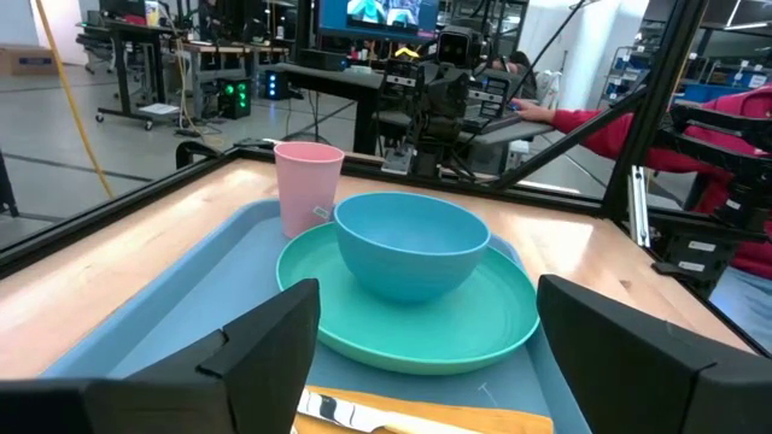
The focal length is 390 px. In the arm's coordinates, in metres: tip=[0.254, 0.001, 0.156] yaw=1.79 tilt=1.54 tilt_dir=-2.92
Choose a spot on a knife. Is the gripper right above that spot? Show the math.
Knife: pixel (360, 417)
Going straight down, the gripper lands: below the image
Error right in the image ≈ -0.006 m
Error up in the image ≈ 0.097 m
Image right, in the arm's axes = (cos(yaw), sin(yaw)) = (cos(1.79), sin(1.79)) = (-0.217, 0.976)
Image up, in the arm's axes = (-sin(yaw), cos(yaw)) = (-0.976, -0.217)
Move = error right × image right + error up × image up = -0.006 × (-0.217, 0.976) + 0.097 × (-0.976, -0.217) = (-0.093, -0.027) m
Target = tip + move = (0.254, 0.001) + (-0.093, -0.027) = (0.161, -0.026) m
Length of the move = √((-0.093)² + (-0.027)²) = 0.097 m
Lined up (within 0.02 m)? 0.097 ≥ 0.02, so no
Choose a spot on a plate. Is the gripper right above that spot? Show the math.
Plate: pixel (443, 336)
Going straight down, the gripper lands: below the image
Error right in the image ≈ 0.066 m
Error up in the image ≈ 0.206 m
Image right, in the arm's axes = (cos(yaw), sin(yaw)) = (cos(1.79), sin(1.79)) = (-0.217, 0.976)
Image up, in the arm's axes = (-sin(yaw), cos(yaw)) = (-0.976, -0.217)
Move = error right × image right + error up × image up = 0.066 × (-0.217, 0.976) + 0.206 × (-0.976, -0.217) = (-0.215, 0.020) m
Target = tip + move = (0.254, 0.001) + (-0.215, 0.020) = (0.039, 0.021) m
Length of the move = √((-0.215)² + 0.020²) = 0.216 m
Lined up (within 0.02 m)? 0.216 ≥ 0.02, so no
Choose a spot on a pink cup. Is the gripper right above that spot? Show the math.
Pink cup: pixel (304, 172)
Going straight down, the gripper lands: below the image
Error right in the image ≈ -0.100 m
Error up in the image ≈ 0.343 m
Image right, in the arm's axes = (cos(yaw), sin(yaw)) = (cos(1.79), sin(1.79)) = (-0.217, 0.976)
Image up, in the arm's axes = (-sin(yaw), cos(yaw)) = (-0.976, -0.217)
Move = error right × image right + error up × image up = -0.100 × (-0.217, 0.976) + 0.343 × (-0.976, -0.217) = (-0.313, -0.172) m
Target = tip + move = (0.254, 0.001) + (-0.313, -0.172) = (-0.059, -0.171) m
Length of the move = √((-0.313)² + (-0.172)²) = 0.357 m
Lined up (within 0.02 m)? 0.357 ≥ 0.02, so no
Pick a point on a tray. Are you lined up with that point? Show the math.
Tray: pixel (218, 282)
Going straight down, the gripper lands: below the image
Error right in the image ≈ -0.164 m
Error up in the image ≈ 0.254 m
Image right, in the arm's axes = (cos(yaw), sin(yaw)) = (cos(1.79), sin(1.79)) = (-0.217, 0.976)
Image up, in the arm's axes = (-sin(yaw), cos(yaw)) = (-0.976, -0.217)
Move = error right × image right + error up × image up = -0.164 × (-0.217, 0.976) + 0.254 × (-0.976, -0.217) = (-0.212, -0.215) m
Target = tip + move = (0.254, 0.001) + (-0.212, -0.215) = (0.042, -0.214) m
Length of the move = √((-0.212)² + (-0.215)²) = 0.302 m
Lined up (within 0.02 m)? 0.302 ≥ 0.02, so no
